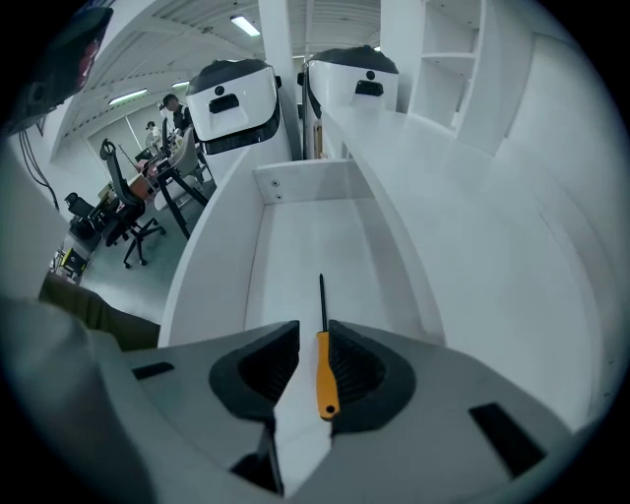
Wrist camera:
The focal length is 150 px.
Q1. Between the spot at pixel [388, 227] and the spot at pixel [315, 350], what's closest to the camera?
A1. spot at pixel [315, 350]

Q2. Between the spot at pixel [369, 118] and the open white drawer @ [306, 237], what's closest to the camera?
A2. open white drawer @ [306, 237]

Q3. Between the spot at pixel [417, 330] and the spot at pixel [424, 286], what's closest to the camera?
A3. spot at pixel [424, 286]

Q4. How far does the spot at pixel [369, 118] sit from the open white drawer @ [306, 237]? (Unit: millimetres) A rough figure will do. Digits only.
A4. 346

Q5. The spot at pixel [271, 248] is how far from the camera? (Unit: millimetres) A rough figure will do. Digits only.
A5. 244

